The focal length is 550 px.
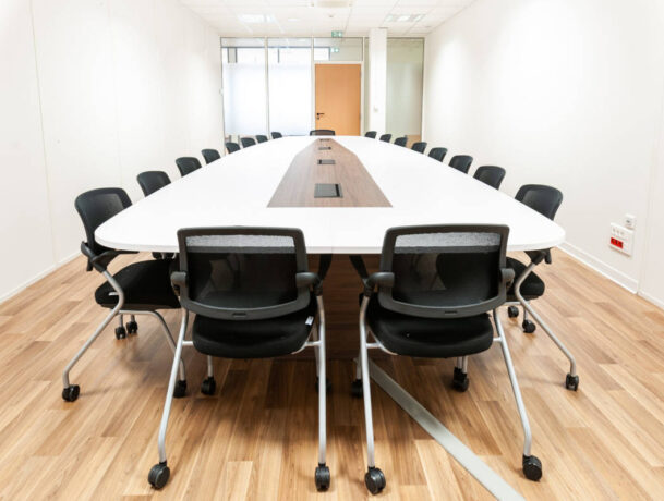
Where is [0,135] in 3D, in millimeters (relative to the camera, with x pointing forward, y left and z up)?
(3736, 2262, 785)

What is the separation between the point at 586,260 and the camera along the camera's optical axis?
4.68 meters

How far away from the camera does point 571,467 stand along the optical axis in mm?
1968

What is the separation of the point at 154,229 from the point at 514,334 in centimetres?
209

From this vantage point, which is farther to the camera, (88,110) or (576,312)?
(88,110)

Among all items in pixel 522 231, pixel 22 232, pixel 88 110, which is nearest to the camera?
pixel 522 231

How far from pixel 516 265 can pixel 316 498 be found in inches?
59.1

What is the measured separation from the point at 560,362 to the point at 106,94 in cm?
496

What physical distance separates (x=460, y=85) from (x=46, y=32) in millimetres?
6820

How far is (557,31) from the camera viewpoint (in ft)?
17.8

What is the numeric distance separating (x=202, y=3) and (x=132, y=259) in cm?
561

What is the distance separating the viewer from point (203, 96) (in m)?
10.2

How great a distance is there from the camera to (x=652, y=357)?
9.40 feet

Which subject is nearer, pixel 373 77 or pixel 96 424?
pixel 96 424

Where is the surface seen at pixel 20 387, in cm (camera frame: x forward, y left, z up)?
(255, 145, -64)

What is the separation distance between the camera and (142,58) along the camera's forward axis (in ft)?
22.1

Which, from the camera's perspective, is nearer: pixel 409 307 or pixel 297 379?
pixel 409 307

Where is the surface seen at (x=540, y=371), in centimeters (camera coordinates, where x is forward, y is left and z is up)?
(271, -103, -60)

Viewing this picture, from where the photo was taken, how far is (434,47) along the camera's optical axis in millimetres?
11438

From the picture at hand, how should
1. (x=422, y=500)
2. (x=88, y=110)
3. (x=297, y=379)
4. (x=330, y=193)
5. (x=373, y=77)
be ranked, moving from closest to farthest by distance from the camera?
(x=422, y=500)
(x=297, y=379)
(x=330, y=193)
(x=88, y=110)
(x=373, y=77)

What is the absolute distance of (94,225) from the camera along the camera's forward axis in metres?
2.53

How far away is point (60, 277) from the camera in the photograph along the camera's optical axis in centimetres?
429

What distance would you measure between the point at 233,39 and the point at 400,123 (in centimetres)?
425
